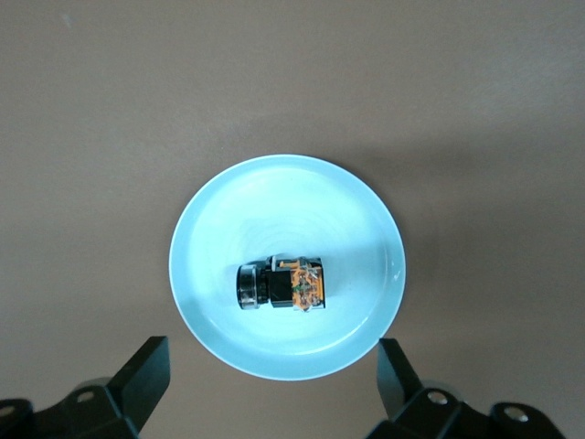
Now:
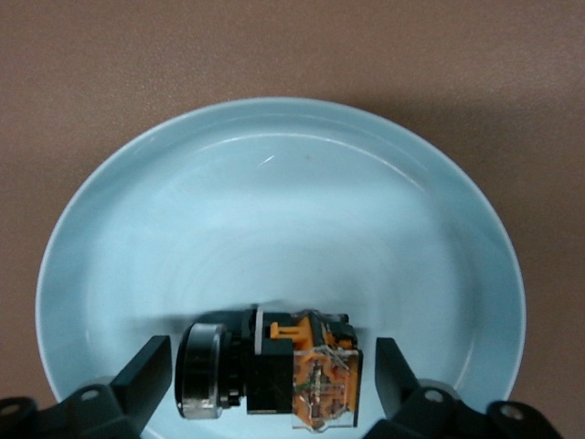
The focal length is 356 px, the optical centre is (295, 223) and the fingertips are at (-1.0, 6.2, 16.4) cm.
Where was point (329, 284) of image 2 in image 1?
[309, 242]
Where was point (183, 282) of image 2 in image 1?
[235, 246]
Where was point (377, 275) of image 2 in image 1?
[334, 236]
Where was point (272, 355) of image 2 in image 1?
[280, 271]
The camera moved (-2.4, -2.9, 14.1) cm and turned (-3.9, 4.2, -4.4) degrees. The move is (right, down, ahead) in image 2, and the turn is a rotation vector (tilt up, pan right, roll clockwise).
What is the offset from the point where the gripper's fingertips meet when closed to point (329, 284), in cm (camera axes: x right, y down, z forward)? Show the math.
In image 1: (309, 242)
Lens distortion: small
Without the rotation = (309, 242) rotated by (3.9, -4.2, 4.4) degrees = (282, 218)
Shift in y = 218 − 284 = -66 px
Pixels from centre = 218 − 223 = -5 px
Depth = (focal length × move down − pixels from centre × move ahead) ÷ shift = (356 × (-2.9) − (-5) × 14.1) ÷ (-66) = (-1032.4 − (-70.5)) ÷ (-66) = -961.9 ÷ (-66) = 14.6 cm
Right of the camera = (x − centre x) × depth ÷ focal length = (329 − 295) × 14.6 ÷ 356 = 1.4 cm
Down from the camera = (y − centre y) × depth ÷ focal length = (284 − 223) × 14.6 ÷ 356 = 2.5 cm
Offset = (right, down, depth) − fingertips = (1.4, 2.5, 14.6) − (-1.0, 6.2, 16.4) = (2.4, -3.7, -1.8) cm
Between the fingers? no
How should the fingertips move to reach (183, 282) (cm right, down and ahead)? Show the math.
In image 1: (235, 246)
Lens distortion: small
Without the rotation = (235, 246) rotated by (3.9, -4.2, 4.4) degrees = (207, 216)
Shift in y = 216 − 282 = -66 px
Pixels from centre = 216 − 223 = -7 px
Depth = (focal length × move down − pixels from centre × move ahead) ÷ shift = (356 × (-2.9) − (-7) × 14.1) ÷ (-66) = (-1032.4 − (-98.7)) ÷ (-66) = -933.7 ÷ (-66) = 14.1 cm
Right of the camera = (x − centre x) × depth ÷ focal length = (183 − 295) × 14.1 ÷ 356 = -4.4 cm
Down from the camera = (y − centre y) × depth ÷ focal length = (282 − 223) × 14.1 ÷ 356 = 2.3 cm
Offset = (right, down, depth) − fingertips = (-4.4, 2.3, 14.1) − (-1.0, 6.2, 16.4) = (-3.4, -3.9, -2.3) cm
Between the fingers? no
